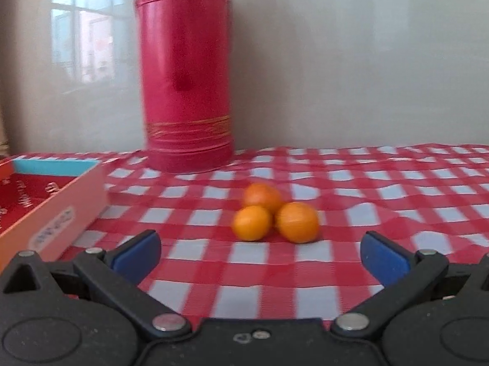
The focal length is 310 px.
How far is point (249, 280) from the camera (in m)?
0.224
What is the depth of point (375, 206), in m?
0.322
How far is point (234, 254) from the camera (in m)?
0.257
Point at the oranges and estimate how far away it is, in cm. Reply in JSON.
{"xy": [297, 222], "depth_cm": 26.6}
